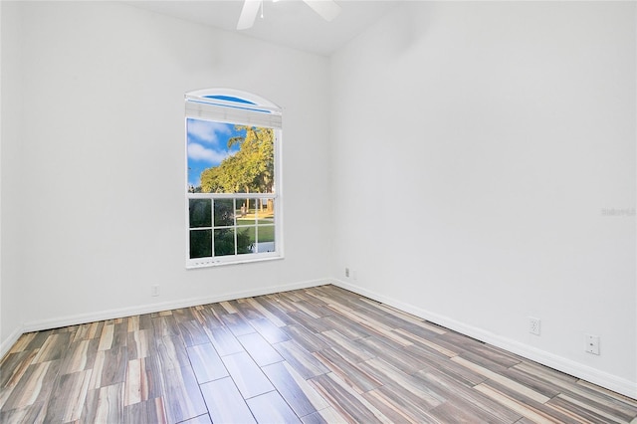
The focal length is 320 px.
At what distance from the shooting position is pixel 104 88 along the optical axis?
10.1 ft

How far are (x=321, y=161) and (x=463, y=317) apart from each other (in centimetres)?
254

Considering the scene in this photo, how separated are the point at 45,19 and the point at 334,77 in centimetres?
299

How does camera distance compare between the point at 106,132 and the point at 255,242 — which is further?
the point at 255,242

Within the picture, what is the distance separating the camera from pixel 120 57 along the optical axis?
10.3 ft

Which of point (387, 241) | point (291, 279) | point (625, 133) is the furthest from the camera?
point (291, 279)

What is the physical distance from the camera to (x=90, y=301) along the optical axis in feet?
10.0

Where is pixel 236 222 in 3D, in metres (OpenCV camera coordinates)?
(-1.00, 0.13, 3.93)

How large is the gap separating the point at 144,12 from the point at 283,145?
193 centimetres

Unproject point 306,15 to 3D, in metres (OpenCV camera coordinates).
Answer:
(-0.13, -2.06, 3.40)

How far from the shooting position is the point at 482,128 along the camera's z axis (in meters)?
2.55

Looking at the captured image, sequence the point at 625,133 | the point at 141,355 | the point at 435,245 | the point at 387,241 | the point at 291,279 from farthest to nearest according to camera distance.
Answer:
the point at 291,279, the point at 387,241, the point at 435,245, the point at 141,355, the point at 625,133

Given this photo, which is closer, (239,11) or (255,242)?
(239,11)

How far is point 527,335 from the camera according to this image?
2.29 m

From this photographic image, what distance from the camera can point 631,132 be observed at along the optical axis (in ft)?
5.91

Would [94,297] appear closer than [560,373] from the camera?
No

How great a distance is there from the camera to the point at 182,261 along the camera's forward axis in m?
3.47

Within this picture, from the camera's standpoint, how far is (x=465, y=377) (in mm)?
2029

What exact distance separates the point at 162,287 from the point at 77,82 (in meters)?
2.10

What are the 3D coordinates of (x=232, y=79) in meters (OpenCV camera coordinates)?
(-0.99, -1.53, 3.72)

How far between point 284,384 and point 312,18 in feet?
11.3

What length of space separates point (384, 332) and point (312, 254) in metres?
1.74

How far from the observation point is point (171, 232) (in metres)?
3.41
